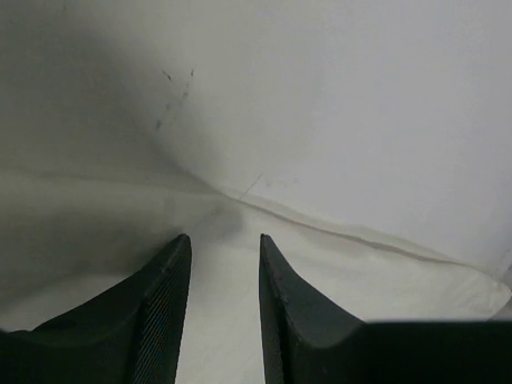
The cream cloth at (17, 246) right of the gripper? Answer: no
